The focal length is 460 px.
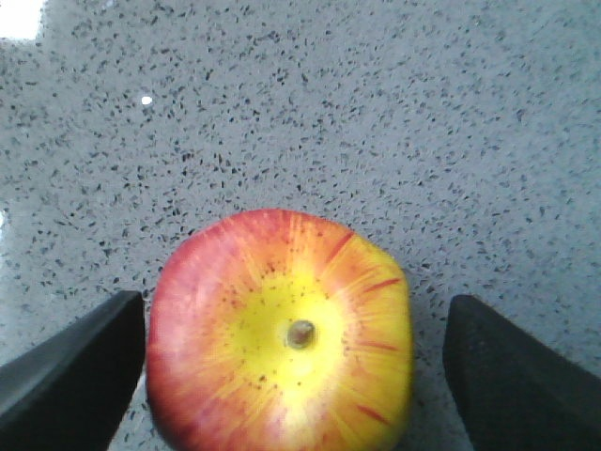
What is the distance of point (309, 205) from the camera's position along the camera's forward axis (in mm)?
177

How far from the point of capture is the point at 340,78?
19.8cm

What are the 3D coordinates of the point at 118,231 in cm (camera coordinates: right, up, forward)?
(-6.4, -0.7, 16.5)

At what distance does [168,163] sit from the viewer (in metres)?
0.17

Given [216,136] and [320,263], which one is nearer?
[320,263]

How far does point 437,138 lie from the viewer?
0.19 metres

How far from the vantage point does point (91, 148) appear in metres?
0.17

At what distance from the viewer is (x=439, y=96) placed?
0.20 metres

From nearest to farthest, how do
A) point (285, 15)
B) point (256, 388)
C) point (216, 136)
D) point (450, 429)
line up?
point (256, 388)
point (450, 429)
point (216, 136)
point (285, 15)

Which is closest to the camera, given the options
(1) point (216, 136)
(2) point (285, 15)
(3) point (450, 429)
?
(3) point (450, 429)

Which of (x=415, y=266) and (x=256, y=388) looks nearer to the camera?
(x=256, y=388)

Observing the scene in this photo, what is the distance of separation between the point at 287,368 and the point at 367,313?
2.1 centimetres

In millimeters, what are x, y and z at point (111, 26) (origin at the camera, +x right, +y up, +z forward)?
(-77, 76, 192)

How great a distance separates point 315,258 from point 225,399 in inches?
1.36

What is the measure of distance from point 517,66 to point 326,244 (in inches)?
6.28

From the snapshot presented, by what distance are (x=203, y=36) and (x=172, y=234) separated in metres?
0.09

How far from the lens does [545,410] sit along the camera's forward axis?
0.07m

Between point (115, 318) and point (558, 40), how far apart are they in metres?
0.23

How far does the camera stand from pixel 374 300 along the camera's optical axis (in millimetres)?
101

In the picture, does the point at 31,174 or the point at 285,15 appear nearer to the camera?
the point at 31,174

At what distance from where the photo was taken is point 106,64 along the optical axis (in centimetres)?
18.6

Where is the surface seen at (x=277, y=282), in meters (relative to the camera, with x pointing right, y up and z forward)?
(-0.005, -0.016, 0.103)

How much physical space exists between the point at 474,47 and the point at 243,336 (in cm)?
17.8
